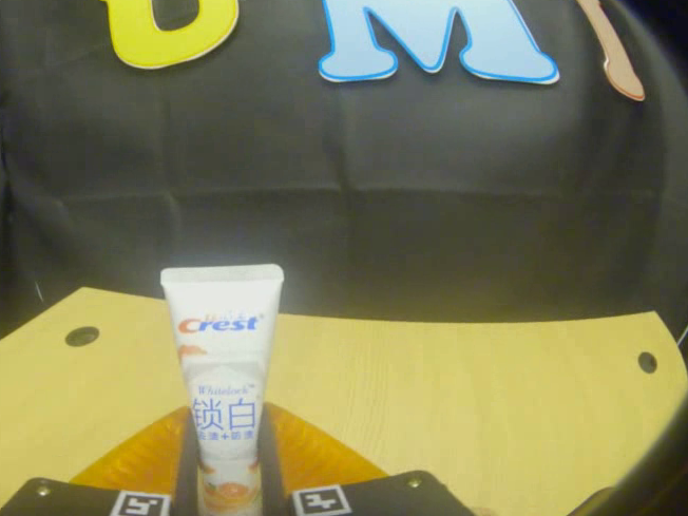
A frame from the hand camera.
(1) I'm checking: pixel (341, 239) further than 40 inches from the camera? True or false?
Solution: false
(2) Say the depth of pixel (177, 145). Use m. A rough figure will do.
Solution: approximately 0.51 meters
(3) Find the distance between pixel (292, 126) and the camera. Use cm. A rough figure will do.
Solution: approximately 48 centimeters
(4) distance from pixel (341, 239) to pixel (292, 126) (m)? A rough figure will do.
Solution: approximately 0.20 meters
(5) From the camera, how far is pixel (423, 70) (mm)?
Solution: approximately 420 millimeters
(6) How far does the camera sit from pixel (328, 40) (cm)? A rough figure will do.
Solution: approximately 43 centimeters
